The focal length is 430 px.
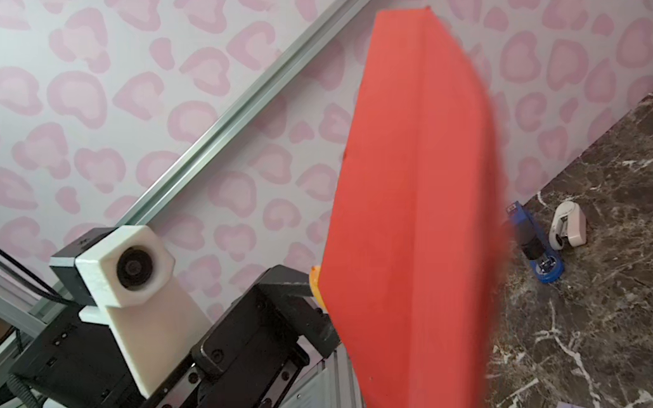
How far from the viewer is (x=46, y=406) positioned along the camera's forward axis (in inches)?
11.23

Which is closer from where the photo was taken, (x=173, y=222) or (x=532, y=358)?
(x=532, y=358)

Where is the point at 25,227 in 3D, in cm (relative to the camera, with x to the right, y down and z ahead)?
(-42.6, 3.5, 71.1)

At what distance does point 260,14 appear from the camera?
61.8 centimetres

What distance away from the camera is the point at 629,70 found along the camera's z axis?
24.47 inches

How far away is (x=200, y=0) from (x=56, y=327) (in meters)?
0.46

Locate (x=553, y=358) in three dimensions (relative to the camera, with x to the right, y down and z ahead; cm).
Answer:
(25.4, 16.2, 43.0)

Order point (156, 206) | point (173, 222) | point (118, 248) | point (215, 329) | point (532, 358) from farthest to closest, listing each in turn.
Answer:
point (173, 222) → point (156, 206) → point (532, 358) → point (215, 329) → point (118, 248)

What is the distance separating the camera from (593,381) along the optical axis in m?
0.38

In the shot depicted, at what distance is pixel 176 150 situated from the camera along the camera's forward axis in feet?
2.23

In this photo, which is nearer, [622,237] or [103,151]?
[622,237]

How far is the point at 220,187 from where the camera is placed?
70.0 cm

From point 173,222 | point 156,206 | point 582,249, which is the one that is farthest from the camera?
point 173,222

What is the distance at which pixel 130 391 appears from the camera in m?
0.28

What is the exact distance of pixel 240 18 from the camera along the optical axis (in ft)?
2.04

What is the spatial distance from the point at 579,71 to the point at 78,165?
76.4cm

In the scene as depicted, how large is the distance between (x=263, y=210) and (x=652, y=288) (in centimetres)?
54.7

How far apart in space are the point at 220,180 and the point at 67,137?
20.2cm

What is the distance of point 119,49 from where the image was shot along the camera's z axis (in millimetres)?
635

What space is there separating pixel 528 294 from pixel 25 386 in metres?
0.50

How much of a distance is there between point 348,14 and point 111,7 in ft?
0.99

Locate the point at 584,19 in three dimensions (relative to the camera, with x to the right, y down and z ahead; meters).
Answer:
(0.397, -0.263, 0.604)

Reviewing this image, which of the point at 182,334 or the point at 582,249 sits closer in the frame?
the point at 182,334
